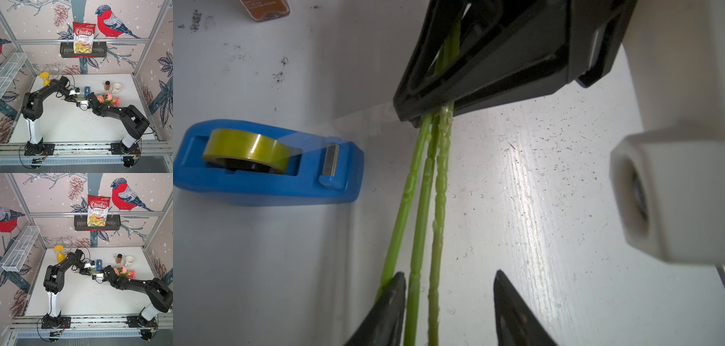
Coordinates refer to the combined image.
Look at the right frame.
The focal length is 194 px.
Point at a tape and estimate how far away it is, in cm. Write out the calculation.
Location: (244, 148)
Edge pixels: (243, 171), (251, 132)
Size in the image = √((251 - 243)² + (171 - 132)²) = 40 px
True size ≈ 2.7 cm
Depth = focal length · true size / size in the image = 194 · 2.7 / 40 = 13.1 cm
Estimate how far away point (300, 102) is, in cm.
21.1
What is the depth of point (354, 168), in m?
0.18
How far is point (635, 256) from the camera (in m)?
0.20
